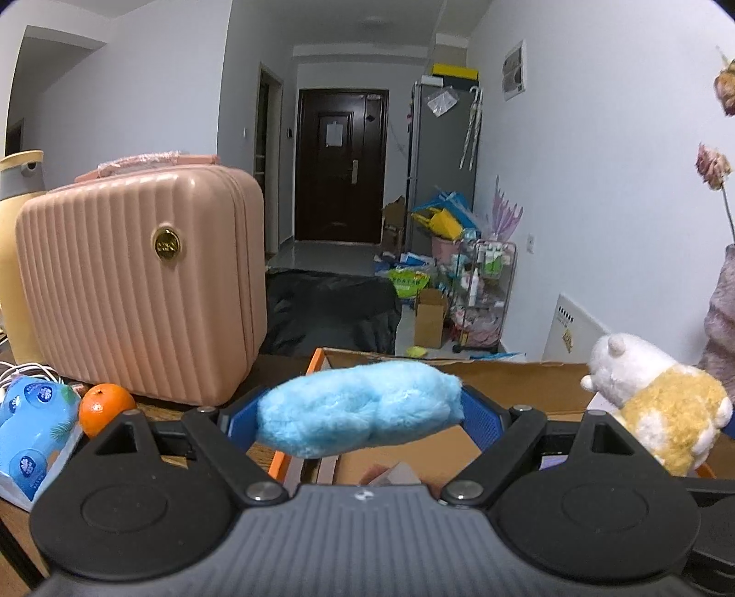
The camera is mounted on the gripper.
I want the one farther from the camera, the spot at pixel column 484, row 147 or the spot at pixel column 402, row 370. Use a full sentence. Of the spot at pixel column 484, row 147 and the spot at pixel column 402, row 370, the one sitting further away is the spot at pixel column 484, row 147.
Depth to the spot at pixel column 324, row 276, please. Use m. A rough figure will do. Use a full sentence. The image puts the spot at pixel column 324, row 276 at a depth of 1.1m.
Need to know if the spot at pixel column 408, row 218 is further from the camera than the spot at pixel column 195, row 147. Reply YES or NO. YES
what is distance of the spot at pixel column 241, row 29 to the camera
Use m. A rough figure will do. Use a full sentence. Along the camera's viewing axis, the spot at pixel column 241, row 29 is 1.9m out.
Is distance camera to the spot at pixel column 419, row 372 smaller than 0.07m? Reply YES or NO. NO
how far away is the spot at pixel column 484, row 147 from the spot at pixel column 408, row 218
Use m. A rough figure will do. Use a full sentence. distance from the spot at pixel column 408, row 218 to the spot at pixel column 484, row 147 is roughly 0.9m
